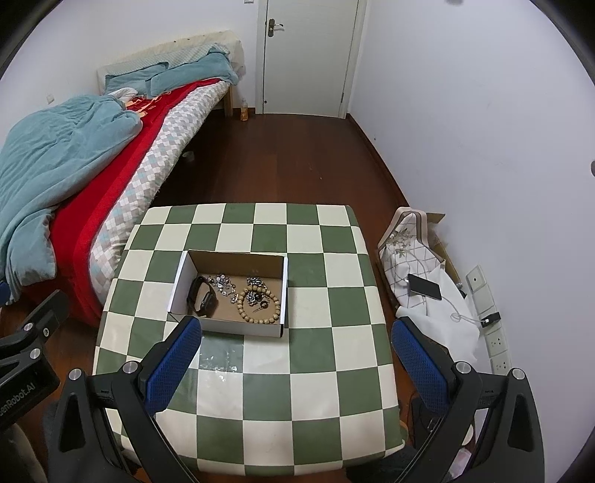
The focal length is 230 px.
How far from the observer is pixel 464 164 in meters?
0.72

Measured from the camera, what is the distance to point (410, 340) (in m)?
0.09

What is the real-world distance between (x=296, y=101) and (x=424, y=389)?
2.49 m

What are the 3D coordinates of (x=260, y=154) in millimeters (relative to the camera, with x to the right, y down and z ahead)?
(-256, -717, 1544)

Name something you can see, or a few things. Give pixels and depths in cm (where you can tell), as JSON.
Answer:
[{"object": "bed", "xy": [74, 167]}, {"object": "closed white door", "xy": [309, 56], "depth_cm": 155.7}, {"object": "patterned cloth", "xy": [409, 260], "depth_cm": 80.6}, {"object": "wooden bead bracelet", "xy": [260, 318]}, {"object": "phone", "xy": [424, 287], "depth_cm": 73.5}, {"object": "black smartwatch", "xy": [203, 297], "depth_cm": 40.1}]

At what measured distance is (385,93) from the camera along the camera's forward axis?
4.177 feet

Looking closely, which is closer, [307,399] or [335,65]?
[307,399]

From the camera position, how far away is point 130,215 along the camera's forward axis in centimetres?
52.4

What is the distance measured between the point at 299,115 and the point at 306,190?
130.7 centimetres

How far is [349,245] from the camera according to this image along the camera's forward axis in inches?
19.95

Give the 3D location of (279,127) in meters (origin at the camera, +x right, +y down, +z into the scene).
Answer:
(-0.151, -1.132, 1.854)

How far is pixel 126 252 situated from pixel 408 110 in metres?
1.51

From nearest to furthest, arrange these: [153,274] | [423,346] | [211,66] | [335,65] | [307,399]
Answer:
[423,346] → [307,399] → [153,274] → [211,66] → [335,65]

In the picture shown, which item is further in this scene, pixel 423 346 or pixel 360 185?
pixel 360 185

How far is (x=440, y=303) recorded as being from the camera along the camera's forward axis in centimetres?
69.9

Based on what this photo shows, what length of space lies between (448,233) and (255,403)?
39.38 inches

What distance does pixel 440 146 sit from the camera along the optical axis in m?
0.86

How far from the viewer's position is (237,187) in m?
1.29
